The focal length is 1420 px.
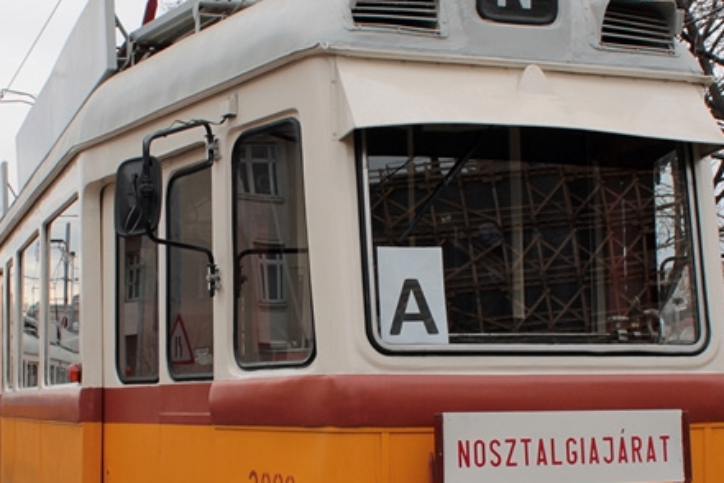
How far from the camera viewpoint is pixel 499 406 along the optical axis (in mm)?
4545

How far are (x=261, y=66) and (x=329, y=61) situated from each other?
0.32 m

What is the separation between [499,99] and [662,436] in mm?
1253

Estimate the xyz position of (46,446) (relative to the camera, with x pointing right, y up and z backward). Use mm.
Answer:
(-1611, -1043, -7152)

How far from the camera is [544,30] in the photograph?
5049 mm

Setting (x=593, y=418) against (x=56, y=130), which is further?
(x=56, y=130)

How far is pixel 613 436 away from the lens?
470cm

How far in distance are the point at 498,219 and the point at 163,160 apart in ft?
4.71

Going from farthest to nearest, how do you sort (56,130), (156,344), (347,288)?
(56,130) → (156,344) → (347,288)

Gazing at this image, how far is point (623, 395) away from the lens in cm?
473

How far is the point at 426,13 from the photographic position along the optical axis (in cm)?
489

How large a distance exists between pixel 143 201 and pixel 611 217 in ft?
5.33

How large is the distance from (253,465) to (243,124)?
121 centimetres

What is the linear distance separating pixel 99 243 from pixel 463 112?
80.7 inches

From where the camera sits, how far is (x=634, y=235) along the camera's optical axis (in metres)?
5.03

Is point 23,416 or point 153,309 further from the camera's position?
point 23,416

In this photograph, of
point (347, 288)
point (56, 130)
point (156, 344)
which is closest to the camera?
point (347, 288)

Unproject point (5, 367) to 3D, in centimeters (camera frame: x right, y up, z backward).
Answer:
(-240, -84, -942)

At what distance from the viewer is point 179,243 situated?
5.14m

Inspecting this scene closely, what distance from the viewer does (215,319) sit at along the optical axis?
5106mm

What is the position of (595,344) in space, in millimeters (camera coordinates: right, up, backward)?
(789, -349, -4846)

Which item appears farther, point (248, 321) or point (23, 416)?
point (23, 416)

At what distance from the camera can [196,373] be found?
5.25m
